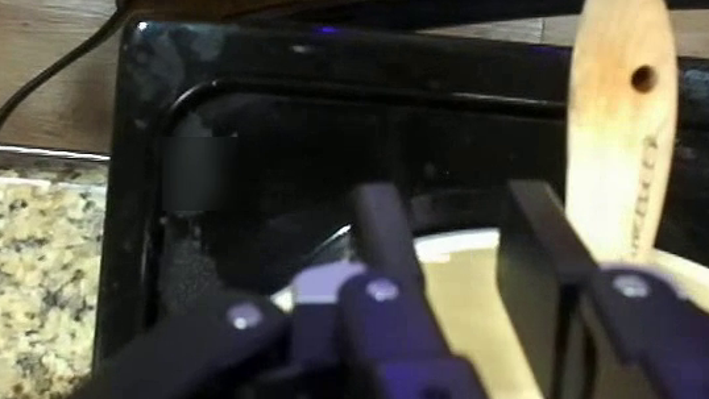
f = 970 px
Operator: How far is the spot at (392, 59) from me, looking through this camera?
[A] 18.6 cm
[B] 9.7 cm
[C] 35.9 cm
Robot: [C] 35.9 cm
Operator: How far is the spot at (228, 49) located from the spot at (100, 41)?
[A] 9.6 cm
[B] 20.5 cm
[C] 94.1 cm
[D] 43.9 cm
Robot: [C] 94.1 cm
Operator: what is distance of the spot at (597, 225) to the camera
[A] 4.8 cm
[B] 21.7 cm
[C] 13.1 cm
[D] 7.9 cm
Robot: [B] 21.7 cm
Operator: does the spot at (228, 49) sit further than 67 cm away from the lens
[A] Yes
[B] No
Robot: [B] No
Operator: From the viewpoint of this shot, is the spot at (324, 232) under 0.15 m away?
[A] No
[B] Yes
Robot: [A] No
